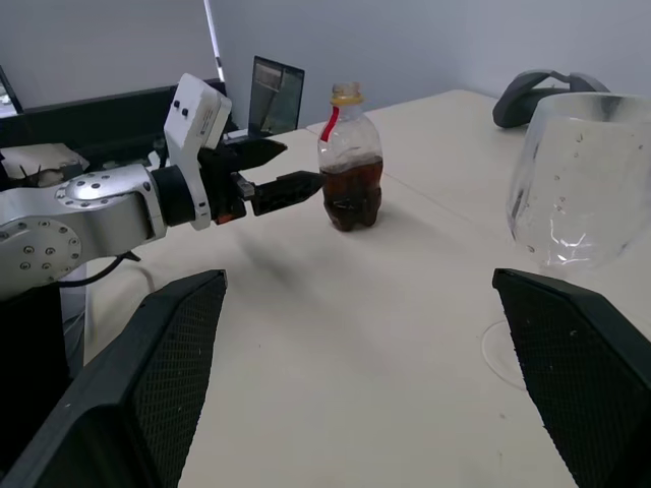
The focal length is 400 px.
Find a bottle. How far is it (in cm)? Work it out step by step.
Position in the image: (349, 164)
Opposite edges: (342, 85), (358, 225)
Apparent span = √((358 − 342)² + (225 − 85)²) = 141 px
True span ≈ 14.2 cm
Distance from the camera = focal length × true span / apparent span = 400 × 14.2 / 141 = 40.3 cm
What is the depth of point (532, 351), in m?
0.09
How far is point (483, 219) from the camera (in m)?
0.42
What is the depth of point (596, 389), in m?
0.07
